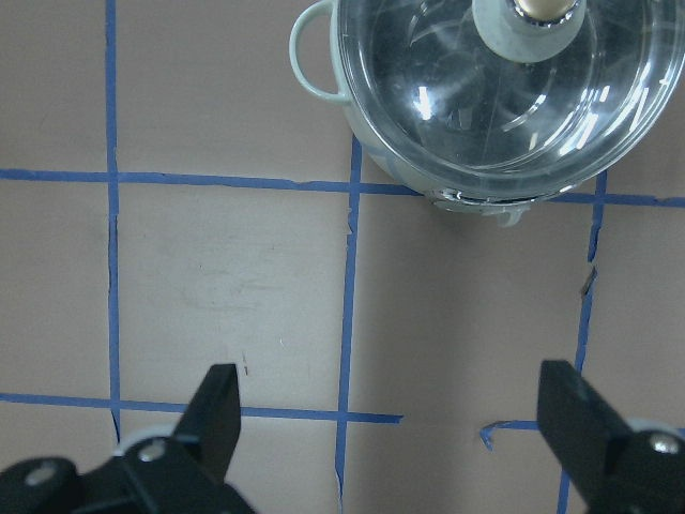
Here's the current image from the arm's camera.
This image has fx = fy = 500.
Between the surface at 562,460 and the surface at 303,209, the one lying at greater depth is the surface at 303,209.
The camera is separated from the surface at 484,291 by 49 centimetres.
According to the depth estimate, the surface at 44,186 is 49 centimetres from the camera.
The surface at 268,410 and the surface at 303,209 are 21 centimetres apart.
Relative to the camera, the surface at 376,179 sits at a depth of 48 centimetres.
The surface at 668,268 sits 49 centimetres from the camera.
